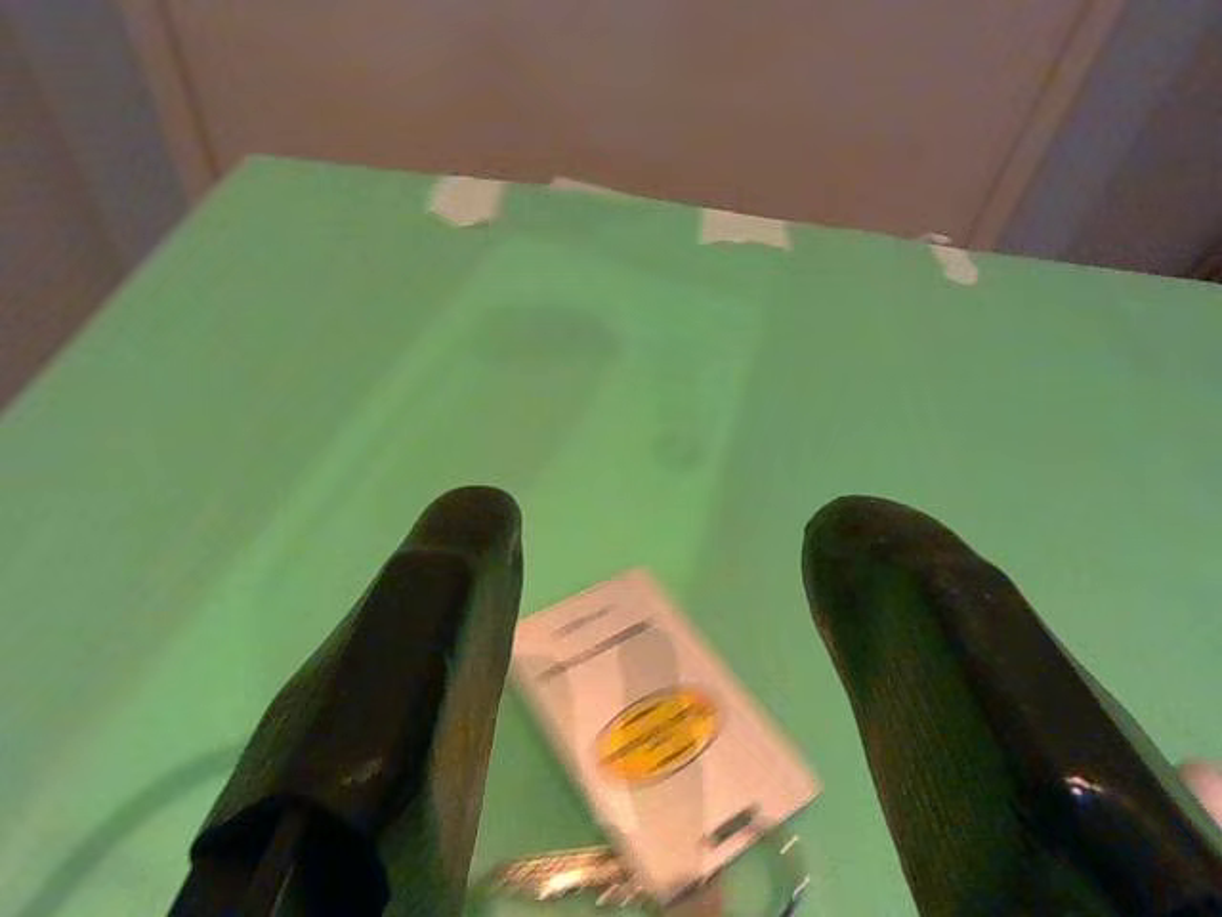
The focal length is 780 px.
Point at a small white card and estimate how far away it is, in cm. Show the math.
Location: (684, 768)
Edges: (560, 604), (743, 849)
Apparent span = sqrt((743 - 560)**2 + (849 - 604)**2) = 306 px
Actual span ~ 8.3 cm
Distance from the camera = focal length * actual span / apparent span = 780 * 8.3 / 306 = 21.2 cm
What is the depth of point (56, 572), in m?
0.23
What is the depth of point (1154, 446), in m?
0.32
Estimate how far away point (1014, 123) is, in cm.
82.4
